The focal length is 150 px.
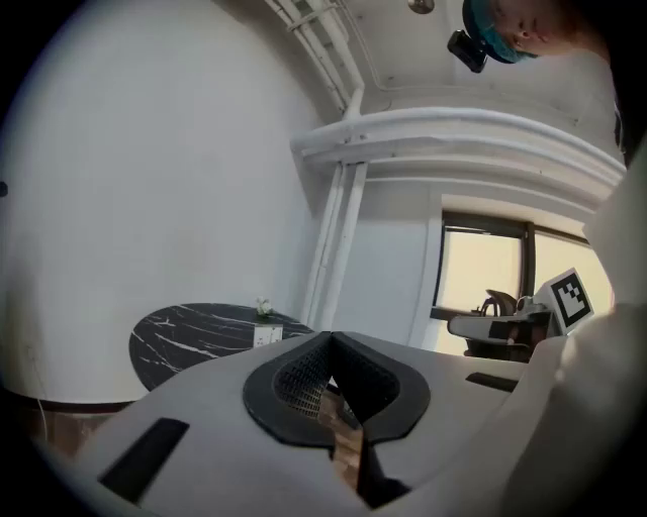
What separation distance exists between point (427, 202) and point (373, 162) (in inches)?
21.92

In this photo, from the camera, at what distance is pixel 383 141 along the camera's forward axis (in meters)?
0.886

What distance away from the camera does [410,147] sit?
0.811 m

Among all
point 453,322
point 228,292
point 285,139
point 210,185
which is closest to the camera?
point 453,322

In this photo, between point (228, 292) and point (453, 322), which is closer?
point (453, 322)

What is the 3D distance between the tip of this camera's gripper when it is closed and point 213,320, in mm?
743

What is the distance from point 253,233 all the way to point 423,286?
1.197 meters

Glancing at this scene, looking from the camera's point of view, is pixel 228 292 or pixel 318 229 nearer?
pixel 228 292

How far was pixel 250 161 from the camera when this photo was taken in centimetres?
83.2

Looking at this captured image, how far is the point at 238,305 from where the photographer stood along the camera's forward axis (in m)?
0.863

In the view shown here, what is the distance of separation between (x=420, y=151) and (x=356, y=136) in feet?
1.699

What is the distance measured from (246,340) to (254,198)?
83.9cm

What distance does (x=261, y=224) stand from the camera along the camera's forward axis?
1000mm

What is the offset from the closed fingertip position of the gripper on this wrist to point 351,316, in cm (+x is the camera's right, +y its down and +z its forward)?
(18.2, 39.9, 100.5)

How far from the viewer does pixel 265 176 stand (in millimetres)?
955

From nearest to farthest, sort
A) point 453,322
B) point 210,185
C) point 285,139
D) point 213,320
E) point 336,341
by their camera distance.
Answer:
point 336,341
point 453,322
point 213,320
point 210,185
point 285,139

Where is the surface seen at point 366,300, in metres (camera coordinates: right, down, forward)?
(0.298, 0.320, 1.093)

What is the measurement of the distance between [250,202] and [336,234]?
632 mm

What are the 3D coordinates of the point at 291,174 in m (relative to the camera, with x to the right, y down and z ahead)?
(-0.286, -0.689, 1.153)

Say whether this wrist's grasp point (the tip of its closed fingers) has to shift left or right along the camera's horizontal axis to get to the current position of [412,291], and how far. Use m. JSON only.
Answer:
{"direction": "right", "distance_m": 0.588}

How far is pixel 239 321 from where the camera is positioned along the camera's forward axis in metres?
0.658

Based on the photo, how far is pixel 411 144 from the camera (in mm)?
798

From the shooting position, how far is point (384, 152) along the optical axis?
0.920m

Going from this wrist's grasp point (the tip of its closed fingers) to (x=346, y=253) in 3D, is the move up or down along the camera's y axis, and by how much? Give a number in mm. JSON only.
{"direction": "up", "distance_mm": 78}

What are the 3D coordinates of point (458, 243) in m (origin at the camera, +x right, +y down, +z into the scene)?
(1.138, -0.118, 1.076)

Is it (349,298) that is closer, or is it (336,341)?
(336,341)

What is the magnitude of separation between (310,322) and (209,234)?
2.835 ft
